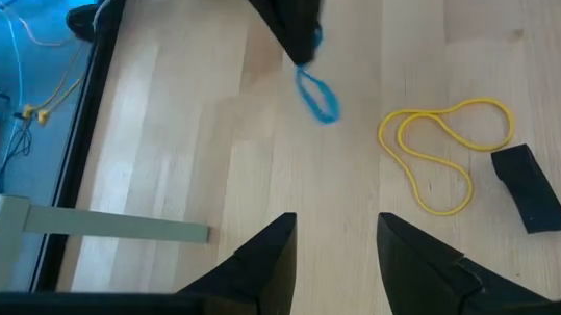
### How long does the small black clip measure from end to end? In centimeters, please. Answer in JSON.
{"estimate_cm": 4.9}

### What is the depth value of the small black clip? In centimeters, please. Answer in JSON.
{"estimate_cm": 17.9}

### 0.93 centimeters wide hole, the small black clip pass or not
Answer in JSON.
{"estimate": false}

